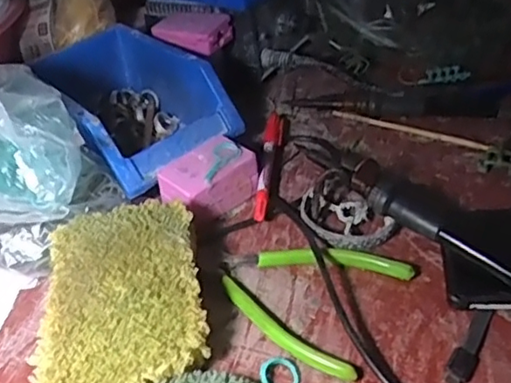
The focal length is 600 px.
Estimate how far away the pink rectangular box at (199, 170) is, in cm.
47.2
